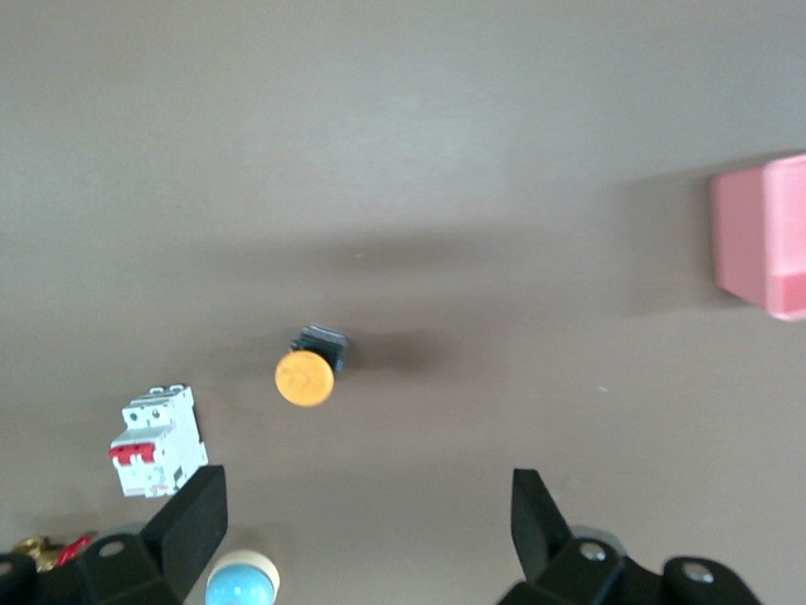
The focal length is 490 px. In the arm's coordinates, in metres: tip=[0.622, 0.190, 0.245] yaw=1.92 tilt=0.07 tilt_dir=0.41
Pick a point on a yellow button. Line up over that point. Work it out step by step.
Yellow button: at (304, 374)
Going straight down, the gripper lands at: (388, 322)
Offset right in the picture ≈ -0.056 m
Offset up in the picture ≈ -0.019 m
Picture right, in the arm's axes = (cos(yaw), sin(yaw)) = (cos(1.92), sin(1.92)) = (-0.342, 0.940)
Picture up, in the arm's axes = (-sin(yaw), cos(yaw)) = (-0.940, -0.342)
Move = offset right × picture right + offset up × picture up = -0.056 × (-0.342, 0.940) + (-0.019) × (-0.940, -0.342) = (0.037, -0.046) m
Target = tip + move = (0.622, 0.190) + (0.037, -0.046) = (0.659, 0.144) m
Distance to move = √(0.037² + (-0.046)²) = 0.059 m
Lined up before the move (within 0.02 m)? 0.059 ≥ 0.02, so no
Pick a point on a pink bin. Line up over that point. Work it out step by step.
Pink bin: at (757, 202)
Going straight down, the gripper lands at: (388, 322)
Offset right in the picture ≈ 0.256 m
Offset up in the picture ≈ 0.094 m
Picture right, in the arm's axes = (cos(yaw), sin(yaw)) = (cos(1.92), sin(1.92)) = (-0.342, 0.940)
Picture up, in the arm's axes = (-sin(yaw), cos(yaw)) = (-0.940, -0.342)
Move = offset right × picture right + offset up × picture up = 0.256 × (-0.342, 0.940) + 0.094 × (-0.940, -0.342) = (-0.176, 0.208) m
Target = tip + move = (0.622, 0.190) + (-0.176, 0.208) = (0.446, 0.398) m
Distance to move = √((-0.176)² + 0.208²) = 0.272 m
Lined up before the move (within 0.02 m)? 0.272 ≥ 0.02, so no
